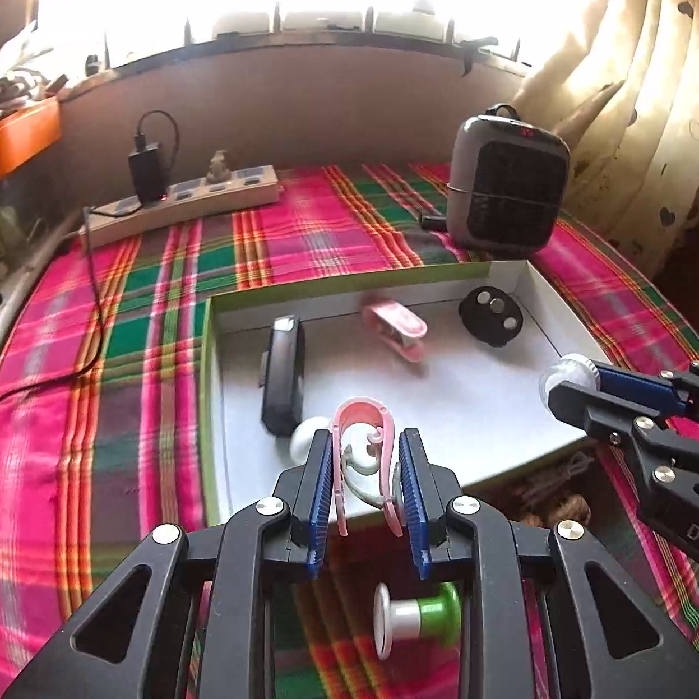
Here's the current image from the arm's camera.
width of the pink clip near column 397, row 325: 26 mm
approx. length of the pink clip near column 397, row 325: 45 mm
the pink clip near column 397, row 325 → the pink-and-green plaid cloth near column 79, row 470 length: 220 mm
